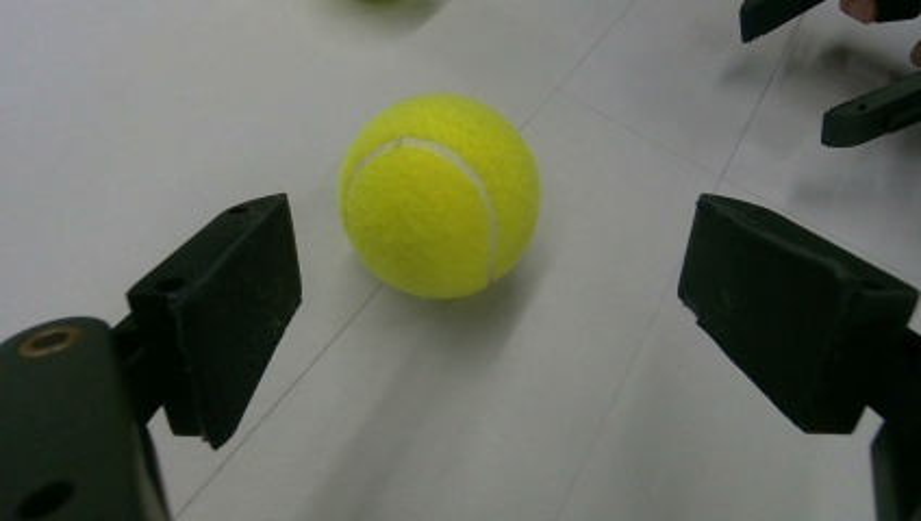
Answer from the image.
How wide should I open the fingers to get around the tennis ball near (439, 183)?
About 6.1 centimeters.

